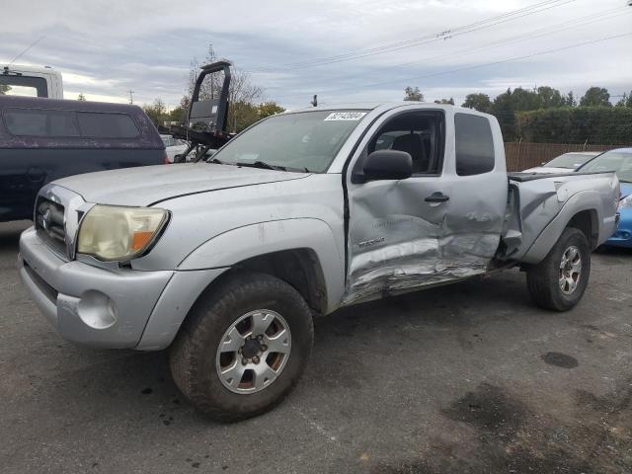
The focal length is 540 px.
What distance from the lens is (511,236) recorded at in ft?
14.6

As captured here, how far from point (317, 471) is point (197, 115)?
753 cm

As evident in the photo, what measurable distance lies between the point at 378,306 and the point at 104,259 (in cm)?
295

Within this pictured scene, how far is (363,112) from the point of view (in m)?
3.71

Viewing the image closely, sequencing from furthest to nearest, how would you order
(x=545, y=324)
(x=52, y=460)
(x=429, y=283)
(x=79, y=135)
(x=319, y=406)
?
1. (x=79, y=135)
2. (x=545, y=324)
3. (x=429, y=283)
4. (x=319, y=406)
5. (x=52, y=460)

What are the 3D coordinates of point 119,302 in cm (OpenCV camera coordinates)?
(-90, 30, 246)

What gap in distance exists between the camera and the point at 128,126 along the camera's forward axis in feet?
23.9

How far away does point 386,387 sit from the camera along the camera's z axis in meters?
3.39

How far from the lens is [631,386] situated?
3537 mm

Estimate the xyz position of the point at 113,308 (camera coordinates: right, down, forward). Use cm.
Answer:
(-95, 34, 251)

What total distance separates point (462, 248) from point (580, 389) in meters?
1.24

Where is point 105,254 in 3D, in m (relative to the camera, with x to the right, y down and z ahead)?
(-1.01, 0.08, 2.56)

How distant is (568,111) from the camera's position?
99.2 ft

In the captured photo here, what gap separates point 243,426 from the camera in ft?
9.43

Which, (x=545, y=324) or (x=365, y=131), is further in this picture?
(x=545, y=324)

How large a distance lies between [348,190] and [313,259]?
0.50 m

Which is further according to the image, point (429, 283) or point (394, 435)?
point (429, 283)

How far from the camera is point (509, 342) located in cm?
425

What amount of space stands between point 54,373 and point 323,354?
1.77 metres

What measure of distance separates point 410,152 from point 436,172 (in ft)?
0.88

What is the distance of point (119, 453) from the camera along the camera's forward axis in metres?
2.60

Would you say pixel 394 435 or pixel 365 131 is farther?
pixel 365 131

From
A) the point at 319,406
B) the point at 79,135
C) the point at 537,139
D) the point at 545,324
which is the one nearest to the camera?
the point at 319,406
